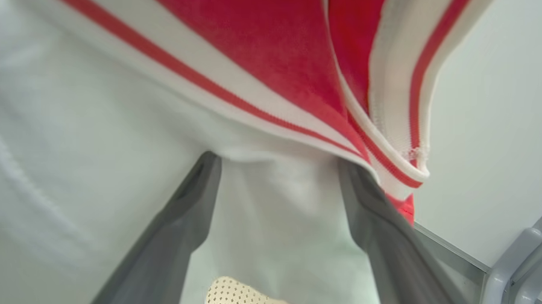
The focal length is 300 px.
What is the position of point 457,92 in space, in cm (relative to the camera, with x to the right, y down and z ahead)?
(44.4, -14.2, 69.3)

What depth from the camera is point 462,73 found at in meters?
0.677

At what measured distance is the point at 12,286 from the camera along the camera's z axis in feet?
1.856

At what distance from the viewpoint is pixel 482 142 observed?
0.693 meters

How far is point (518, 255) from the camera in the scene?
699 mm

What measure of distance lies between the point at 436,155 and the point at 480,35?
11.74 inches

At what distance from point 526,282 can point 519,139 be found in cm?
34.2

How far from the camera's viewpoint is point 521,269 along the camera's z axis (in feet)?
2.315

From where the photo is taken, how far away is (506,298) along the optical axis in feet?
2.301

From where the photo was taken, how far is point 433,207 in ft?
2.652

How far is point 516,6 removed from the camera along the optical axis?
0.578 metres

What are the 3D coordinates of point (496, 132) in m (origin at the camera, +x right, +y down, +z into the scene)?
(0.516, -0.044, 0.670)

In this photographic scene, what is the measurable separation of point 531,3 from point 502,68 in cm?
13.4

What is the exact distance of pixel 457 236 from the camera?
79.1cm

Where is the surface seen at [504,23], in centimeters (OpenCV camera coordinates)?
(49.5, -27.2, 60.1)

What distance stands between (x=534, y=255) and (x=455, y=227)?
0.554 ft

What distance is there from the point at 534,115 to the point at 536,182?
152 mm
